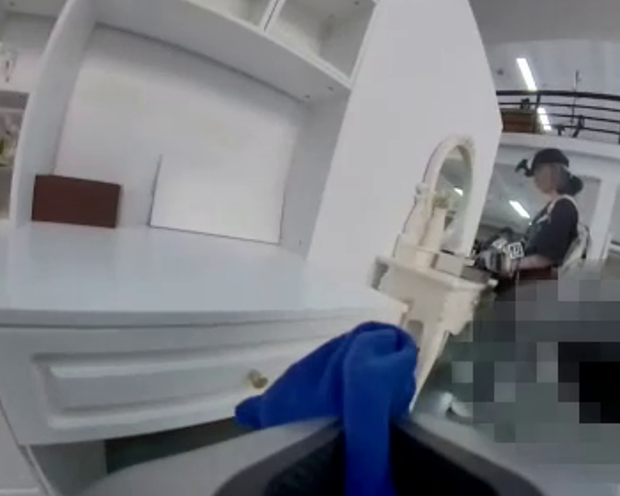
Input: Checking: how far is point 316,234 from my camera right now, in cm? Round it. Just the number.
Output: 80
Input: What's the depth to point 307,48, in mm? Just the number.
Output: 863
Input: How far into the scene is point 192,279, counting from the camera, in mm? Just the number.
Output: 383
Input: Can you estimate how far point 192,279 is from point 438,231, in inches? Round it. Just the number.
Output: 53
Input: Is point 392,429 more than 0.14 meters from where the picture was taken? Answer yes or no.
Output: no
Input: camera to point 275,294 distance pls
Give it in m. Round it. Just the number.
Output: 0.40
